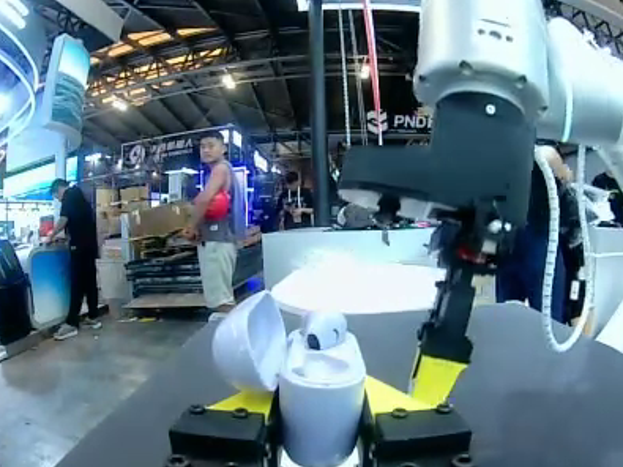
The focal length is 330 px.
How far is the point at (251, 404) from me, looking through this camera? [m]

Approx. 0.09 metres

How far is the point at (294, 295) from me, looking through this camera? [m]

Approx. 0.90 metres

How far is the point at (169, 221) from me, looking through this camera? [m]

Approx. 2.96 metres

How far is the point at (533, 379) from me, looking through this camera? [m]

Approx. 0.30 metres

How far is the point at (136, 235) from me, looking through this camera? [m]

Approx. 3.02 metres

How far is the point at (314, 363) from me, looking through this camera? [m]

Approx. 0.09 metres

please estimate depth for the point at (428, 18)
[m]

Approx. 0.18 metres

